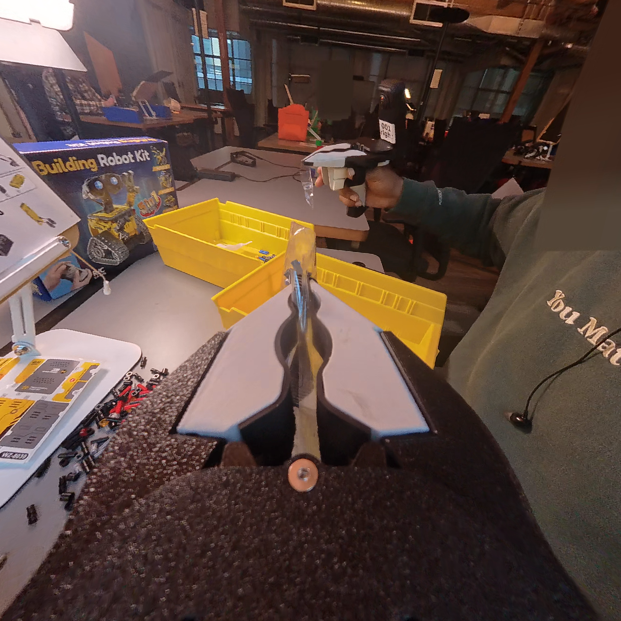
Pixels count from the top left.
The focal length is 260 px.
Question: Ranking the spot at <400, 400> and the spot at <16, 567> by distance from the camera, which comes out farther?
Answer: The spot at <16, 567>.

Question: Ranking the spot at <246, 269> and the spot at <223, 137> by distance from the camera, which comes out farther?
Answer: The spot at <223, 137>.

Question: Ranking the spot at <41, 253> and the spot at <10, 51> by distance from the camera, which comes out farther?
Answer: The spot at <10, 51>.

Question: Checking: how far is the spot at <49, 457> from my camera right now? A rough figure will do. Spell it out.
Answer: Twenty-seven centimetres.

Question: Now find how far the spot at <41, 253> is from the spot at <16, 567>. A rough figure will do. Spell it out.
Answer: Twenty-seven centimetres.

